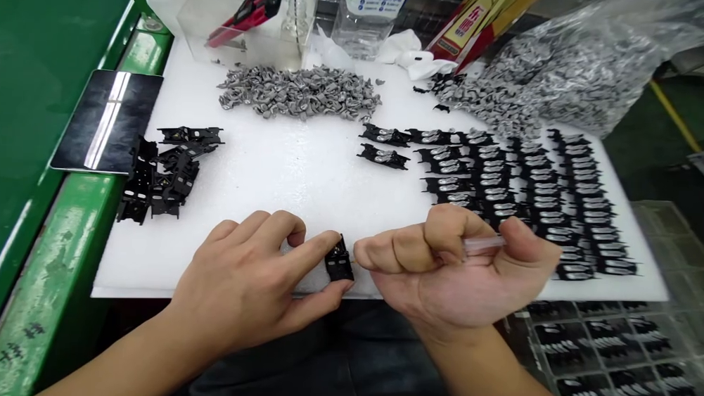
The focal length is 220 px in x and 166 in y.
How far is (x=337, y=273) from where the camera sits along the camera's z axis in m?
0.195

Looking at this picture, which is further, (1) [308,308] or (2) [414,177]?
(2) [414,177]

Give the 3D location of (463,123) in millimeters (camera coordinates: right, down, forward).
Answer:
(131, -119, 337)

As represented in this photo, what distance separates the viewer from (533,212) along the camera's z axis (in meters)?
0.307

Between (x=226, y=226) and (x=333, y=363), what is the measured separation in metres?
0.286

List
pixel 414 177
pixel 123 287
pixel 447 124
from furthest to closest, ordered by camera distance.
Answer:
pixel 447 124, pixel 414 177, pixel 123 287

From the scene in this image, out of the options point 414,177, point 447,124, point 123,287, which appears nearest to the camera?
point 123,287

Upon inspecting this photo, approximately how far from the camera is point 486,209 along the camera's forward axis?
0.925 ft

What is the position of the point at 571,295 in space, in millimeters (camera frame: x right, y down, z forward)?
(223, 138, 273)

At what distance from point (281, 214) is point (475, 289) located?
141mm

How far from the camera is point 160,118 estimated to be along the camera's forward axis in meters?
0.210

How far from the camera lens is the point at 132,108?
20.7 cm

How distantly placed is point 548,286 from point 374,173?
0.785 ft

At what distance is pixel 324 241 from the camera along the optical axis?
0.551 feet

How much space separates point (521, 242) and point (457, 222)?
31 millimetres

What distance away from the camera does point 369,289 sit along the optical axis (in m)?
0.203

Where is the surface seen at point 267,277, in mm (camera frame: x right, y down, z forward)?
(-53, 67, 127)

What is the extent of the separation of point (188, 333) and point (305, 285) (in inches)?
3.83

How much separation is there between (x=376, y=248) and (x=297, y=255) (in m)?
0.057

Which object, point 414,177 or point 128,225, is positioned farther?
point 414,177

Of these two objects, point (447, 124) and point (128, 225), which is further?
point (447, 124)

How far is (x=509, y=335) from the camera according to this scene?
42.8 cm

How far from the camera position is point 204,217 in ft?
0.587
